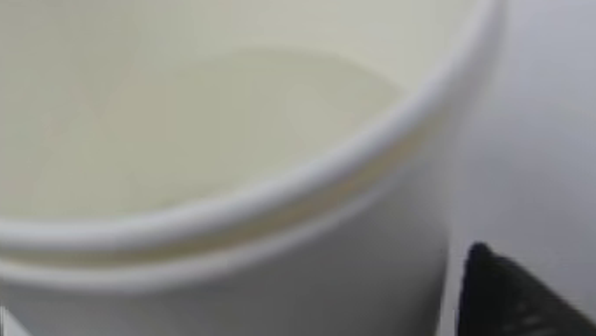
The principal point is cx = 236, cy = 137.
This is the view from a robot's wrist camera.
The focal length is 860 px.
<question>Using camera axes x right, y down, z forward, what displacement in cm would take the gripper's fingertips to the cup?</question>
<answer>(-1.1, -3.4, 1.5)</answer>
